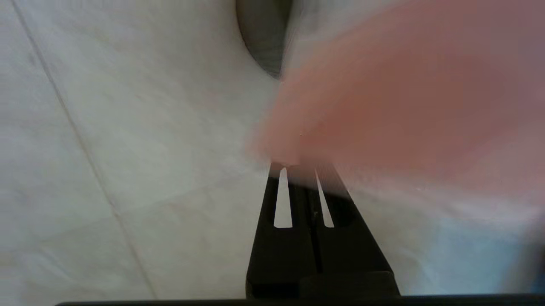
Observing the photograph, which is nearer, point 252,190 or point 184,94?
point 184,94

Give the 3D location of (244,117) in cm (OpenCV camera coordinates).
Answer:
(-3.6, -5.1, 37.1)

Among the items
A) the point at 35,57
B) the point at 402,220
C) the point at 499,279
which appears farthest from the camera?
the point at 499,279

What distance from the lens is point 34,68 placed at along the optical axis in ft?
0.931

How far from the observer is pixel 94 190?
33.6 centimetres

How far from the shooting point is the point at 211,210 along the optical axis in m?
0.398

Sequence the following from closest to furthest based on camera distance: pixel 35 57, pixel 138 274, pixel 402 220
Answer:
pixel 35 57
pixel 138 274
pixel 402 220

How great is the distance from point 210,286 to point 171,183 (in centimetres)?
18.9

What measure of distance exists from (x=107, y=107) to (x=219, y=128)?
0.423 ft

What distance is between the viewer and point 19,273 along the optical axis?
1.098 feet

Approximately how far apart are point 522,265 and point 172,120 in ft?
3.588

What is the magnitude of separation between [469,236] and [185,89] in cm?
75.3

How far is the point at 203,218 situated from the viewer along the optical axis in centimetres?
39.8

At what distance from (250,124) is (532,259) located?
1.037 meters

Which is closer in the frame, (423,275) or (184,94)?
(184,94)

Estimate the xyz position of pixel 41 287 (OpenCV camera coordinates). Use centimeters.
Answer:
(-28.8, 16.6, 34.9)

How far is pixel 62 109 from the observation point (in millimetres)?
301

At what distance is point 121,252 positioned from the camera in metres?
0.371

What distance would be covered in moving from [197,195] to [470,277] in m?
0.800

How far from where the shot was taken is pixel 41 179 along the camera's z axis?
31.6 cm

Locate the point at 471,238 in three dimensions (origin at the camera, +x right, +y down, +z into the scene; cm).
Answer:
(50.9, 20.9, 69.9)

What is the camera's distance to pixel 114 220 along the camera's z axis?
13.99 inches

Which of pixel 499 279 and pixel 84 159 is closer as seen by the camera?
pixel 84 159
